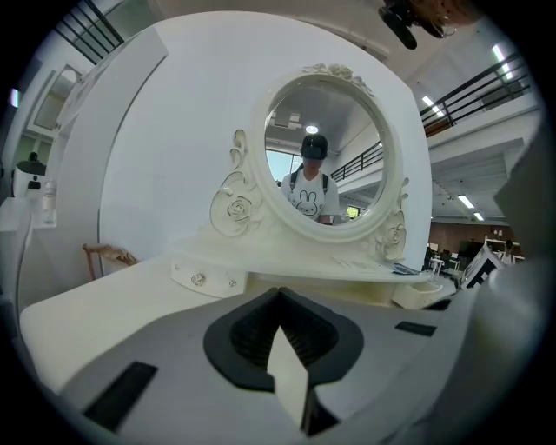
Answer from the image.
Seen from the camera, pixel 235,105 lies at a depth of 33.1 cm.
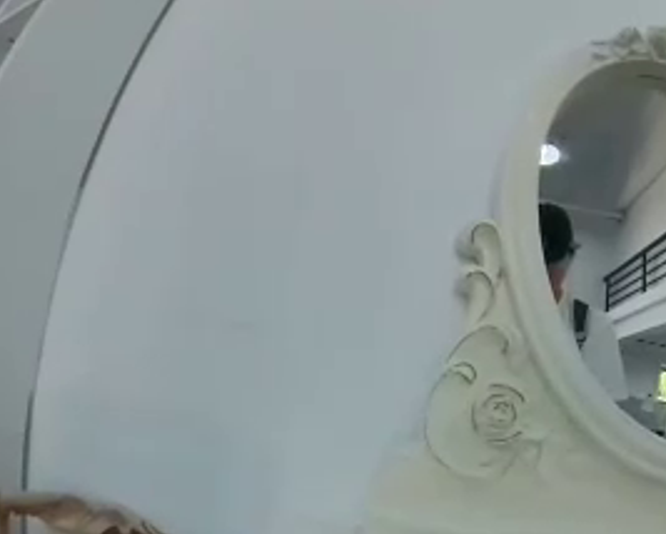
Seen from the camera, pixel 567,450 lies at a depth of 33.9 cm.
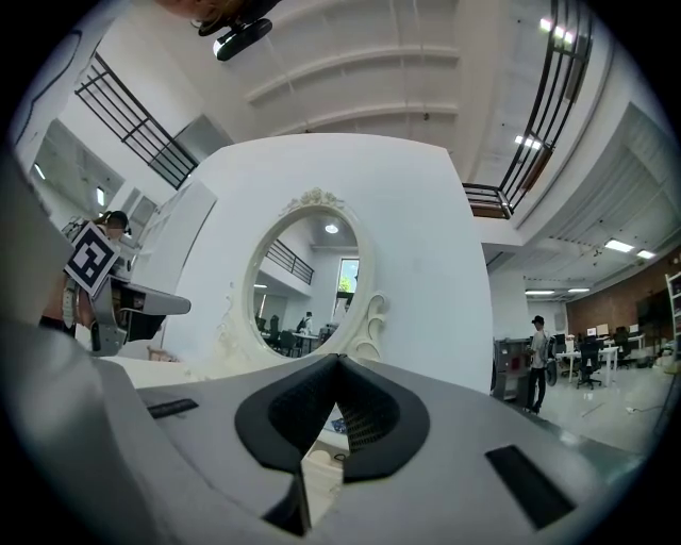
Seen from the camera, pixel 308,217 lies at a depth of 68.2 cm.
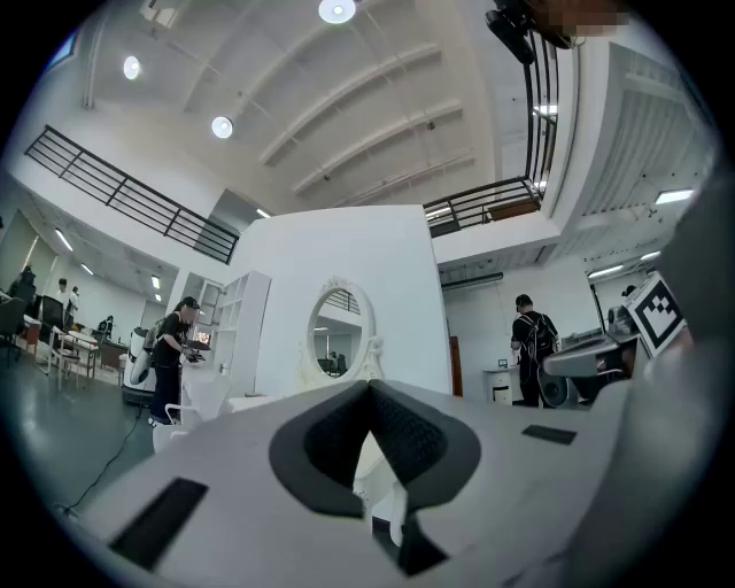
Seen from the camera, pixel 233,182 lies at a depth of 358.5 cm.
